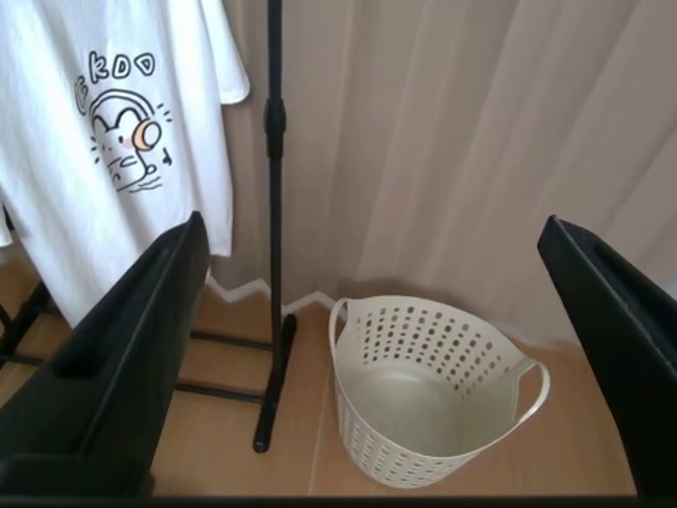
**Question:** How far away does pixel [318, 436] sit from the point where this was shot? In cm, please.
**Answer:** 110.5 cm

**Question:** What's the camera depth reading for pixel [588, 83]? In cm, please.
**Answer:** 82.1 cm

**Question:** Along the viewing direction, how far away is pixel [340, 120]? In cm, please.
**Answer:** 92.9 cm

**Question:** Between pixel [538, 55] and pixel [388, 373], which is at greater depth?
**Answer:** pixel [388, 373]

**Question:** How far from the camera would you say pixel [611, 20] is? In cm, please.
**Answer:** 73.1 cm

